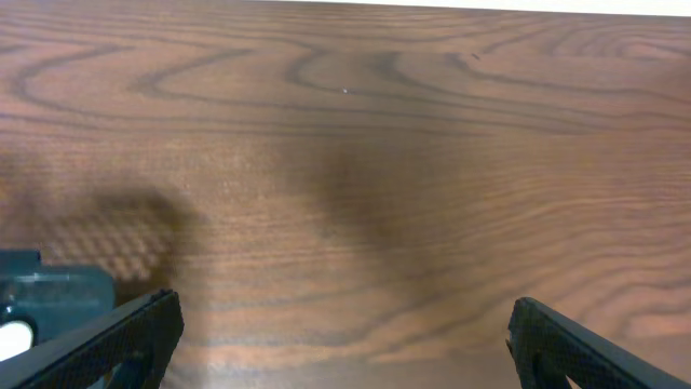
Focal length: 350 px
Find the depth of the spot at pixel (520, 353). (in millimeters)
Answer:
90 mm from the camera.
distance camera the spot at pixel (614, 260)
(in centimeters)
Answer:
It's about 31.5 cm away.
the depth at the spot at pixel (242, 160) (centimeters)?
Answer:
Roughly 30.6 cm from the viewpoint.
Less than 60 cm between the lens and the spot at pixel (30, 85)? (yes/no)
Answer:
Yes
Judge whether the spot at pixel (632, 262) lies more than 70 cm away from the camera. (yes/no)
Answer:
No
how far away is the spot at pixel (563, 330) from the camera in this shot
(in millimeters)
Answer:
Roughly 73 mm.
